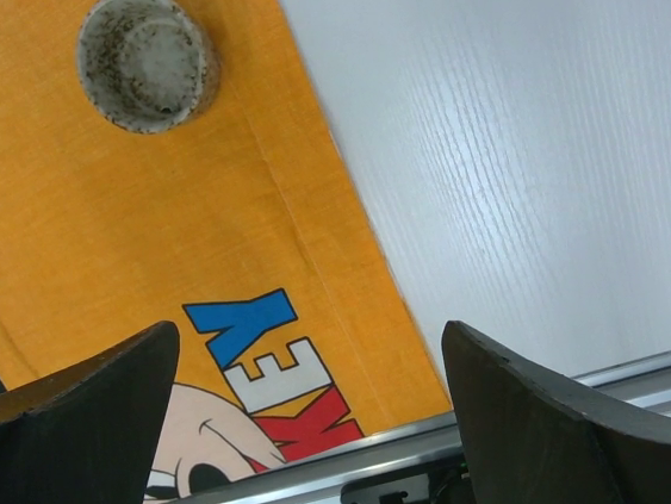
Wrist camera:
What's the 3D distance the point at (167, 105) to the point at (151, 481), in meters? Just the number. 0.30
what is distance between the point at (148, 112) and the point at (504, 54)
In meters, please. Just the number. 0.21
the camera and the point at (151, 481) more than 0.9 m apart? Nope
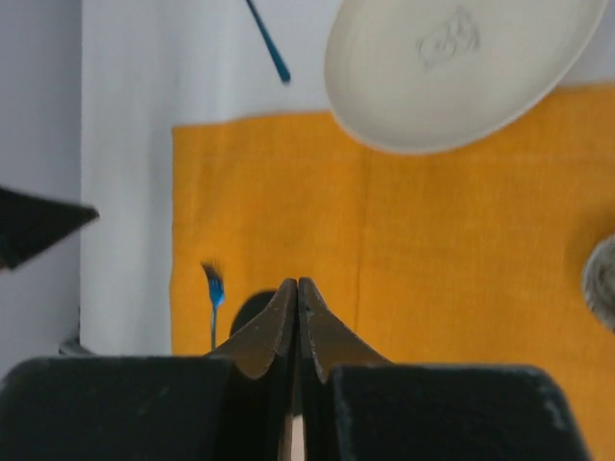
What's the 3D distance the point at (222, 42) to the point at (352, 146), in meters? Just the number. 0.22
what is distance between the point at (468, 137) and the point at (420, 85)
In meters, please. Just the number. 0.07
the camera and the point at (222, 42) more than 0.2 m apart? Yep
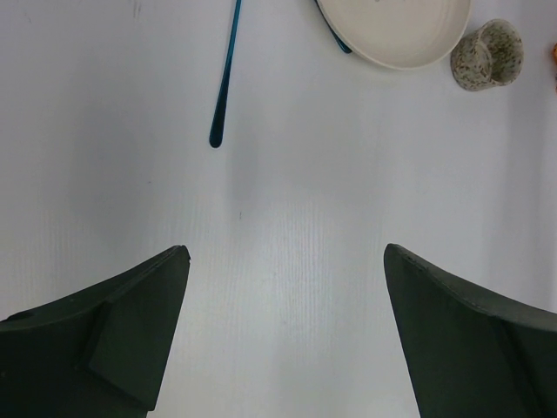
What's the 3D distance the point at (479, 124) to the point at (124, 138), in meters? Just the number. 0.40
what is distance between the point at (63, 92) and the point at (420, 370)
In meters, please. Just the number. 0.31
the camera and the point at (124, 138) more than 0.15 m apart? Yep
